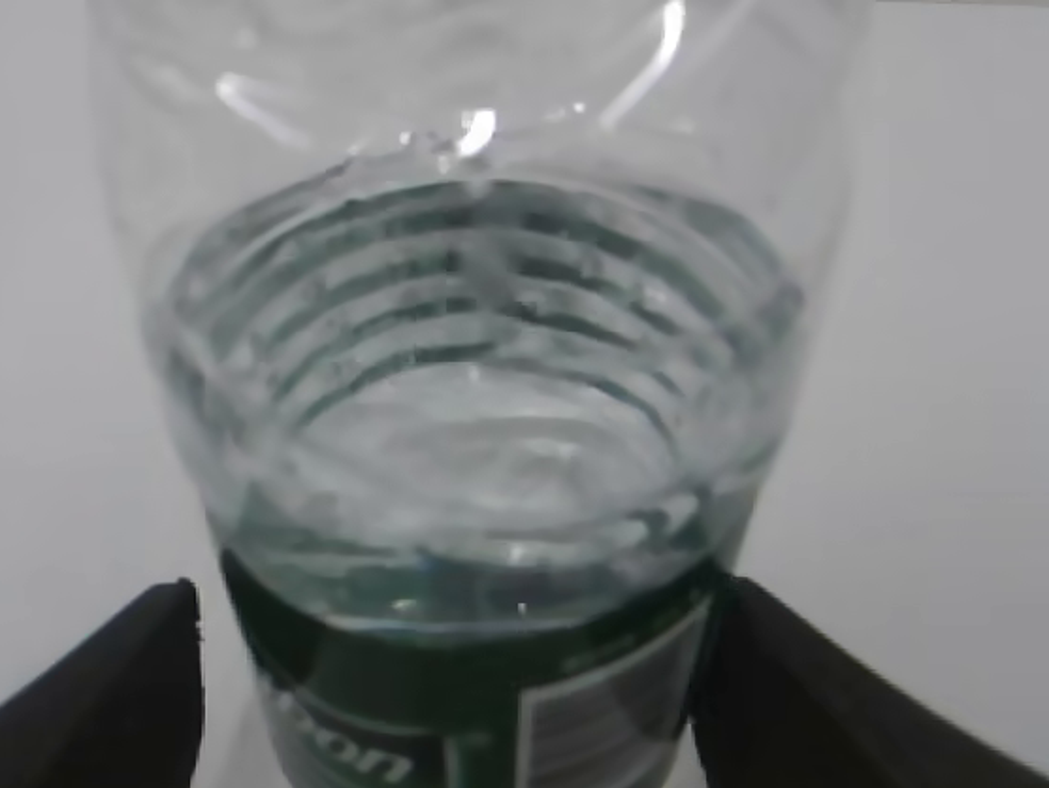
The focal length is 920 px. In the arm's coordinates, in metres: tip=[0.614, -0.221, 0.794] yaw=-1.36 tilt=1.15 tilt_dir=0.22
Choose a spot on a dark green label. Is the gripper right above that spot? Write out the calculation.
Dark green label: at (481, 758)
Going straight down, the gripper lands at: (444, 736)
Offset right in the image ≈ 0.004 m
Offset up in the image ≈ -0.028 m
Image right, in the arm's axes = (cos(yaw), sin(yaw)) = (cos(-1.36), sin(-1.36)) = (0.209, -0.978)
Image up, in the arm's axes = (-sin(yaw), cos(yaw)) = (0.978, 0.209)
Move = offset right * image right + offset up * image up = 0.004 * (0.209, -0.978) + (-0.028) * (0.978, 0.209) = (-0.027, -0.010) m
New position = tip + move = (0.614, -0.221) + (-0.027, -0.010) = (0.587, -0.231) m
Distance to move = sqrt((-0.027)^2 + (-0.010)^2) = 0.029 m
Lined up (within 0.02 m)? 0.029 >= 0.02, so no
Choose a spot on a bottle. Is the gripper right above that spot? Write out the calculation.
Bottle: at (477, 262)
Going straight down, the gripper lands at: (444, 736)
Offset right in the image ≈ 0.011 m
Offset up in the image ≈ 0.134 m
Image right, in the arm's axes = (cos(yaw), sin(yaw)) = (cos(-1.36), sin(-1.36)) = (0.209, -0.978)
Image up, in the arm's axes = (-sin(yaw), cos(yaw)) = (0.978, 0.209)
Move = offset right * image right + offset up * image up = 0.011 * (0.209, -0.978) + 0.134 * (0.978, 0.209) = (0.133, 0.017) m
New position = tip + move = (0.614, -0.221) + (0.133, 0.017) = (0.747, -0.204) m
Distance to move = sqrt(0.133^2 + 0.017^2) = 0.134 m
Lined up (within 0.02 m)? 0.134 >= 0.02, so no
